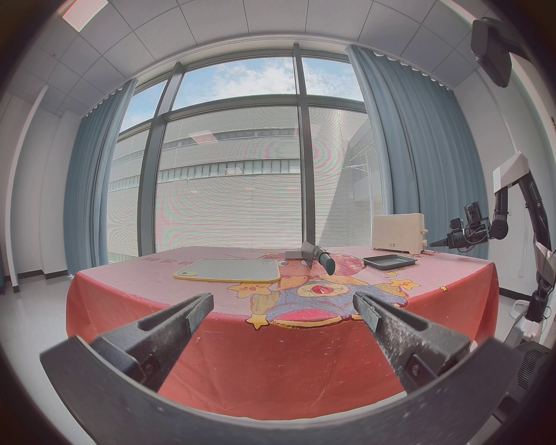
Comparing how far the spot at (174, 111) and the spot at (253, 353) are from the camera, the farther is the spot at (174, 111).
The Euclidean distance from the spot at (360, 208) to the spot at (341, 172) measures 33.3 centimeters.
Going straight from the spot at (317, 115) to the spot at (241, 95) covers 76.8 centimeters.
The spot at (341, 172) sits 116.0 centimeters from the camera.
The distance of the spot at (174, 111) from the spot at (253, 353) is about 193.2 centimeters.
